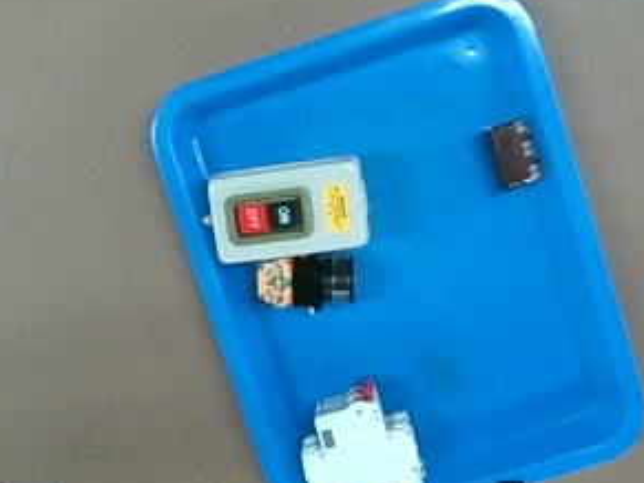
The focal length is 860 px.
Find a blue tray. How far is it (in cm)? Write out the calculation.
Pixel: (485, 329)
Endpoints: (216, 332), (587, 208)
Size in the image = sqrt((587 - 216)^2 + (332 - 208)^2) = 391 px
Actual size: about 26.2 cm
Depth = focal length * actual size / size in the image = 860 * 26.2 / 391 = 57.6 cm
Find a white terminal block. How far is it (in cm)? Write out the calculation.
Pixel: (364, 450)
Endpoints: (302, 460), (412, 428)
Size in the image = sqrt((412 - 302)^2 + (460 - 428)^2) = 115 px
Actual size: about 7.8 cm
Depth = focal length * actual size / size in the image = 860 * 7.8 / 115 = 58.3 cm
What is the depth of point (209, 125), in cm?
59.9
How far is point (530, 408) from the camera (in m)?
0.61
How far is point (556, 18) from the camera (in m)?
0.58
